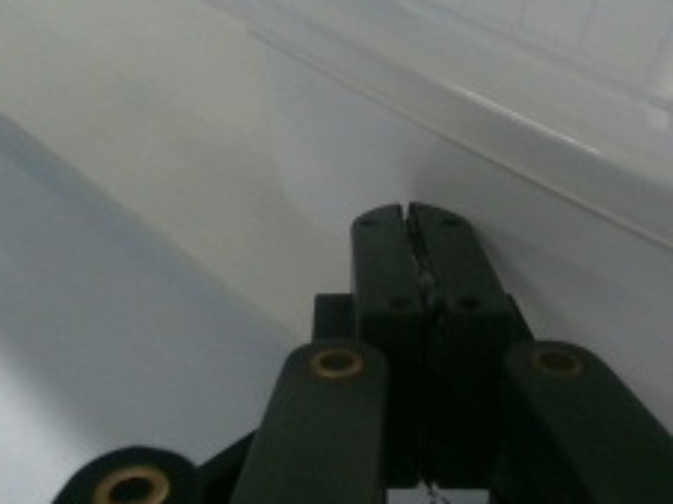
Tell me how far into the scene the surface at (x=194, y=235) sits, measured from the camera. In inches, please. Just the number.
5.9

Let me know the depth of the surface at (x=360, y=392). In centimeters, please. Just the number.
6.8

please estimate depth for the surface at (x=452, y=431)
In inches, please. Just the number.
3.1

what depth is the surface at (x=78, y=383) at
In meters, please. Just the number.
0.146

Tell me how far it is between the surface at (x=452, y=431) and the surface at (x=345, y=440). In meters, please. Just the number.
0.024

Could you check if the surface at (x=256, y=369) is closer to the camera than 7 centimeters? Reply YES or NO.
NO

